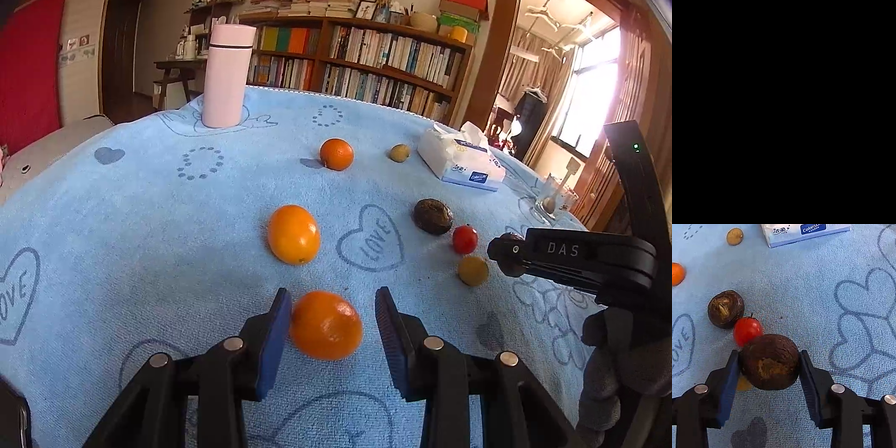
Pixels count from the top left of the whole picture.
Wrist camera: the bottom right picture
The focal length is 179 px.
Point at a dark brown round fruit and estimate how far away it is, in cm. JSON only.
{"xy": [769, 366], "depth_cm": 10.5}
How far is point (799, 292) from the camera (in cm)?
18.2
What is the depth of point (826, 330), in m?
0.152
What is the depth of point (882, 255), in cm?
18.1
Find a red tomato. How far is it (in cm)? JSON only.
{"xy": [747, 331], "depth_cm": 15.1}
